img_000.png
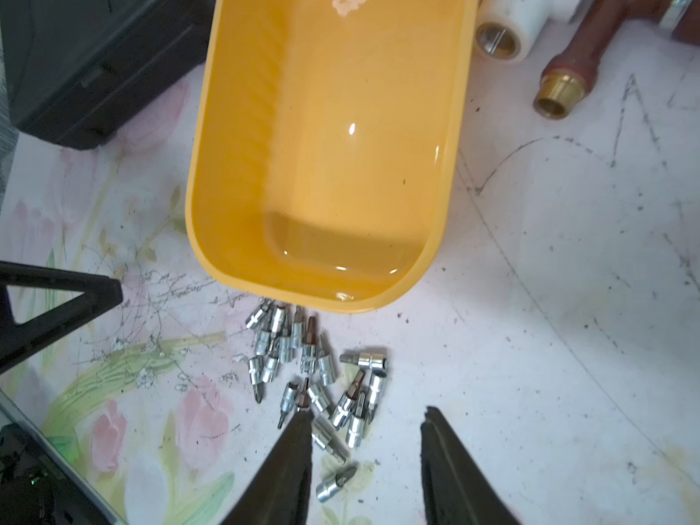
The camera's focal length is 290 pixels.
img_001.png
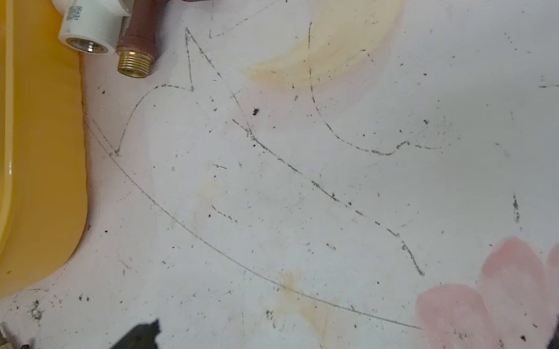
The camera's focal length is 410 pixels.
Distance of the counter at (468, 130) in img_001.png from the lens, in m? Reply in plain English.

About 0.216m.

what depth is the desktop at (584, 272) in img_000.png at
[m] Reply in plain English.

It's 0.162m away.

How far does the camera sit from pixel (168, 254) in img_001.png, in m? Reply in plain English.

About 0.295m.

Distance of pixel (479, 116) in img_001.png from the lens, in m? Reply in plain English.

Its depth is about 0.214m.

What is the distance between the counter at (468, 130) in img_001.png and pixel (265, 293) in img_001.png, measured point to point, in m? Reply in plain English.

About 0.146m apart.

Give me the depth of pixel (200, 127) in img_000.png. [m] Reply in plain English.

The depth is 0.192m.

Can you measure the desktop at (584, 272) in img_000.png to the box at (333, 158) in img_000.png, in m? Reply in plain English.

0.179m or so.

